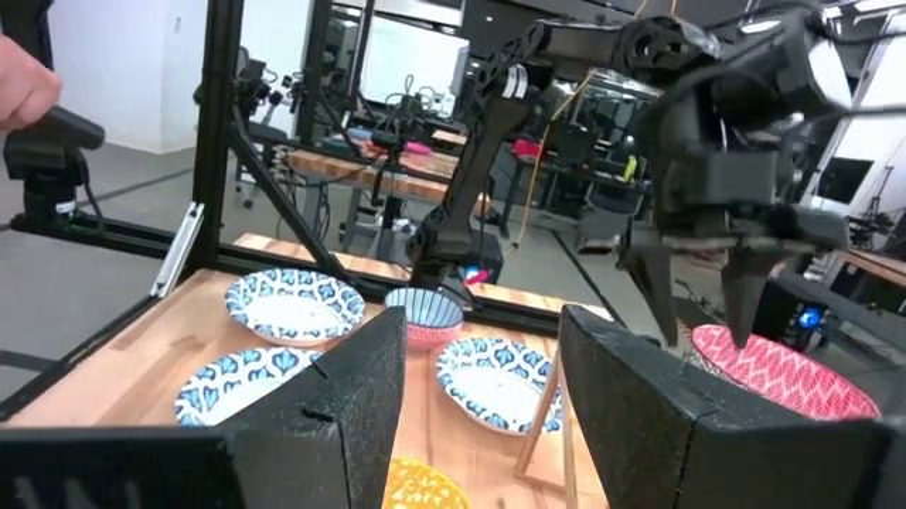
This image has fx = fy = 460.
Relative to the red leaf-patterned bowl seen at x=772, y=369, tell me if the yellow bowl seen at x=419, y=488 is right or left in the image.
Left.
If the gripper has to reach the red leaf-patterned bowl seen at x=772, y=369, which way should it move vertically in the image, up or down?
Down.
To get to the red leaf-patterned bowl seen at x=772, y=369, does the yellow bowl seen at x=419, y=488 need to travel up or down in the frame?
Up.
